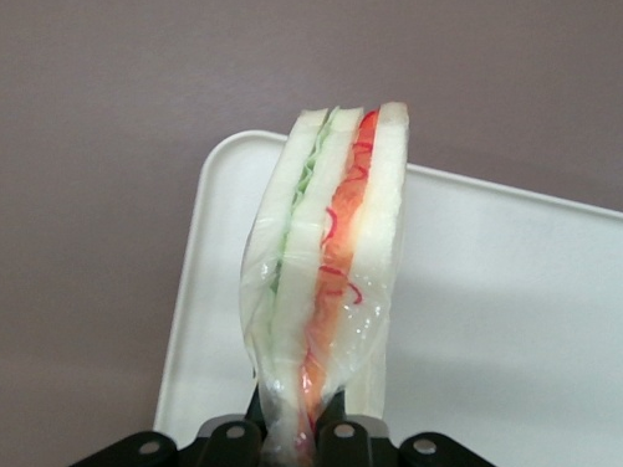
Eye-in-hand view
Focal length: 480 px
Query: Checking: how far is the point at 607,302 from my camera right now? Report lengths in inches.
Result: The picture puts the point at 607,302 at a depth of 12.5 inches.
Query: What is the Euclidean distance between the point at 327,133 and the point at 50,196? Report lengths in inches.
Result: Measured in 3D, the distance from the point at 327,133 to the point at 50,196 is 8.5 inches.
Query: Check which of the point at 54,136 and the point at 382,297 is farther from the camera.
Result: Comparing the point at 54,136 with the point at 382,297, the object at greater depth is the point at 54,136.
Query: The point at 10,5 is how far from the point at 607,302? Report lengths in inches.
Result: The actual distance between the point at 607,302 and the point at 10,5 is close to 16.9 inches.
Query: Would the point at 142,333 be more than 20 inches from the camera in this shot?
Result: nope
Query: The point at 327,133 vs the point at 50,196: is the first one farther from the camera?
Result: nope
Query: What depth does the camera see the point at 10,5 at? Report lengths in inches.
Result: Measured from the camera, the point at 10,5 is 12.1 inches away.
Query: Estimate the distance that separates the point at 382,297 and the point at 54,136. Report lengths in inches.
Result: Measured point to point, the point at 382,297 and the point at 54,136 are 10.3 inches apart.
